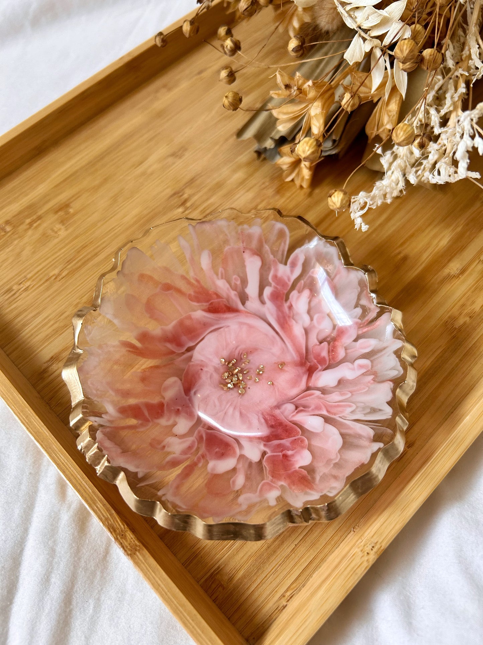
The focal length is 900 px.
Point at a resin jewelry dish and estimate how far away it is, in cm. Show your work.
Pixel: (238, 375)
Edge pixels: (73, 351), (405, 400)
Size in pixels = √((405 − 73)² + (400 − 351)²) = 336 px
Actual size ≈ 12.7 cm
Depth = focal length × actual size ÷ size in pixels = 900 × 12.7 ÷ 336 = 34.0 cm
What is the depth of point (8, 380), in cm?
34.4
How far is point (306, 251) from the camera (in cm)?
35.3
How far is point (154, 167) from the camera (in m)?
0.41
